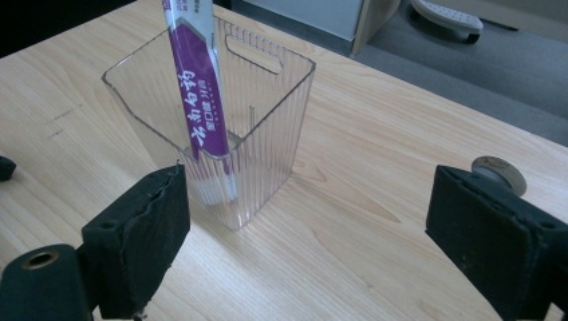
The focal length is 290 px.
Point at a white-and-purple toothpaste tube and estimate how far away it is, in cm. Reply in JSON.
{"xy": [209, 119], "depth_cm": 21.1}
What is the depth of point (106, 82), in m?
0.18
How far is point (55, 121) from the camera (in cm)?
29.7
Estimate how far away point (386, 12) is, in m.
1.52
